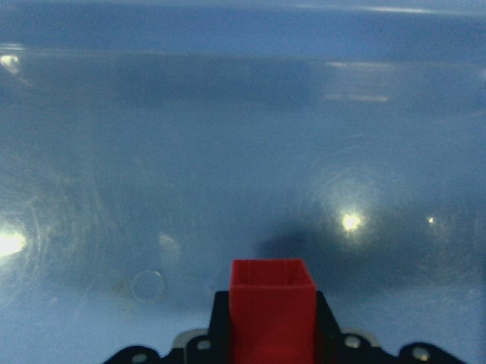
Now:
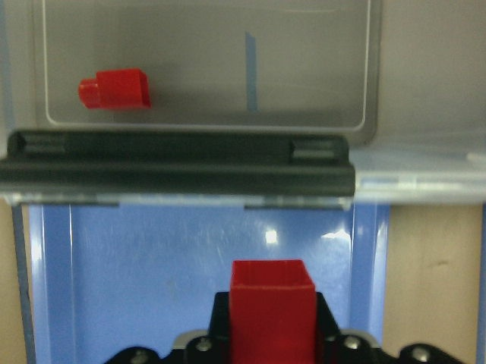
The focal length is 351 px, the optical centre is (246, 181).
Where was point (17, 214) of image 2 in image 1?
out of view
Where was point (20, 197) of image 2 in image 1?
out of view
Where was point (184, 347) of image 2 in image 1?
on the gripper
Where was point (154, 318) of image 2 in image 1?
[71, 288]
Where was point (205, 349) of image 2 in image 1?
on the gripper
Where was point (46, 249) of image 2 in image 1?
out of view
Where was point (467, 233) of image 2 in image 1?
out of view
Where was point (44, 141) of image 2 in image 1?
out of view
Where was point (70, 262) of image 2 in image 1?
out of view
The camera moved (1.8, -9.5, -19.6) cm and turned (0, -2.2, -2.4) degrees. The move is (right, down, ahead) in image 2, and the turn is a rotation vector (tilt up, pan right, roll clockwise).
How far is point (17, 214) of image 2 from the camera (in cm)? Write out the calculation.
Same point in image 1: out of view, so can't triangulate
Depth ≈ 34.9 cm
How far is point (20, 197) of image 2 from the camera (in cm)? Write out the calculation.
Same point in image 1: out of view, so can't triangulate
Depth ≈ 20.1 cm
